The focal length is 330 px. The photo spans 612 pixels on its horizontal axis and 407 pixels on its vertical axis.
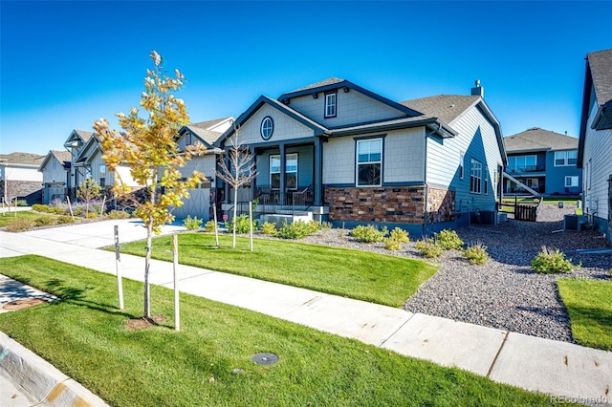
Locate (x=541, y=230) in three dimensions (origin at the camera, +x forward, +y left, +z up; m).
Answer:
(14.22, -10.13, -1.17)

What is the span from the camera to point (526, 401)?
2.65 meters

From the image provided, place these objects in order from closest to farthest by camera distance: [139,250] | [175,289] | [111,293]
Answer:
[175,289] → [111,293] → [139,250]

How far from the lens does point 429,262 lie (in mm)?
7895

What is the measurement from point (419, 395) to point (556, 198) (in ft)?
133

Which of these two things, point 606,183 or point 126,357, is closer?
point 126,357

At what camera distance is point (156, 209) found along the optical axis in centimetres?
405

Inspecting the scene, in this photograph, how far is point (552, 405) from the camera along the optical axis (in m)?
2.61

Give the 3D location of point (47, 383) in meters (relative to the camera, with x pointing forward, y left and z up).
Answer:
(3.09, 2.42, -1.68)

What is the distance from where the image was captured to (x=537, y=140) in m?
37.2

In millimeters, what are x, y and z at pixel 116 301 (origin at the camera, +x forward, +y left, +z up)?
(5059, 2901, -1498)

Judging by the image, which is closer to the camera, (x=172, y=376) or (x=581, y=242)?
(x=172, y=376)

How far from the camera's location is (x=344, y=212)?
13492mm

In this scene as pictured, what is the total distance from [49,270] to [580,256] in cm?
1221

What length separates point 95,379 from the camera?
3002 millimetres

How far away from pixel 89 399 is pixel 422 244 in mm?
7987

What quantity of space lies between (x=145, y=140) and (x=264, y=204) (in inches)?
432

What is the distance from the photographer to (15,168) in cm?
3619

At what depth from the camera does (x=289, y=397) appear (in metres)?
2.71

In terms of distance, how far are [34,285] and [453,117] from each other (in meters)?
14.7

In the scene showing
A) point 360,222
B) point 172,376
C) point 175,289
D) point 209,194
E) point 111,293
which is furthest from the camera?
point 209,194

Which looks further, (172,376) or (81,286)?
(81,286)

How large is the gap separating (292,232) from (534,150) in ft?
118
